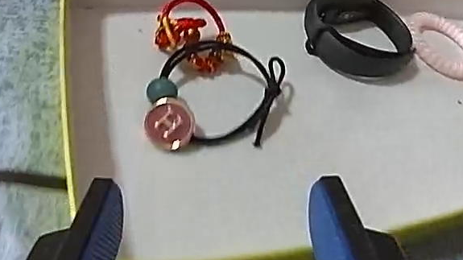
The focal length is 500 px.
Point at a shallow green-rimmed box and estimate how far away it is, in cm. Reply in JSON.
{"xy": [423, 149], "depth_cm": 23.0}
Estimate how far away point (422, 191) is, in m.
0.21
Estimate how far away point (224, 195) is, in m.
0.19
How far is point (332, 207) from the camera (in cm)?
10.2
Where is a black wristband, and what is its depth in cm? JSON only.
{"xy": [343, 55], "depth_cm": 24.3}
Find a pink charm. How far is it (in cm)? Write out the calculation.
Pixel: (169, 124)
Edge pixels: (152, 107), (188, 143)
Span in the image = √((188 − 152)² + (143 − 107)²) = 51 px
Real span ≈ 2.0 cm
Distance = focal length × real span ÷ span in the image = 500 × 2.0 ÷ 51 = 19.6 cm
